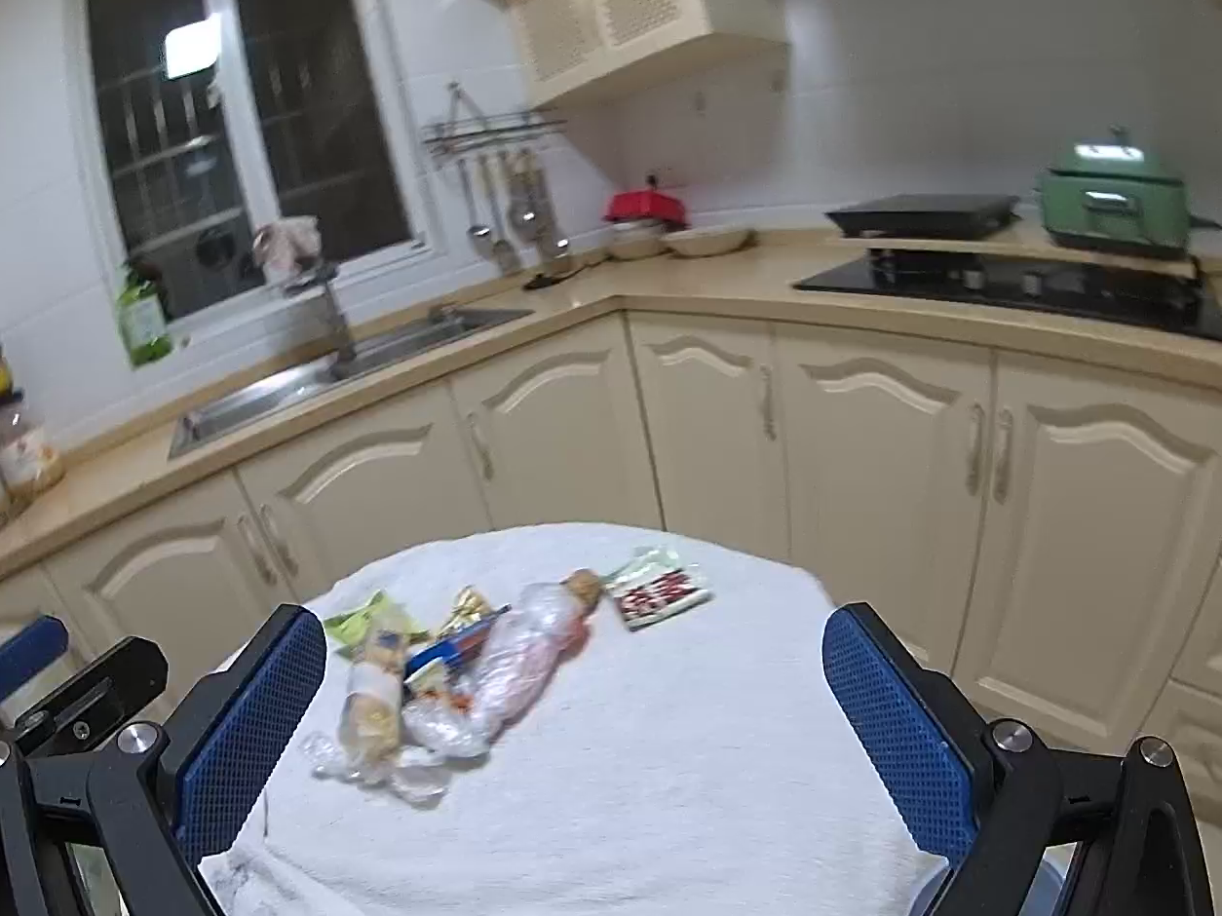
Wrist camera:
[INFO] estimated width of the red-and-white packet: 7.1 centimeters.
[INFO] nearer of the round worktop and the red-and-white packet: The round worktop.
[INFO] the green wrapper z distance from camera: 47.1 centimeters.
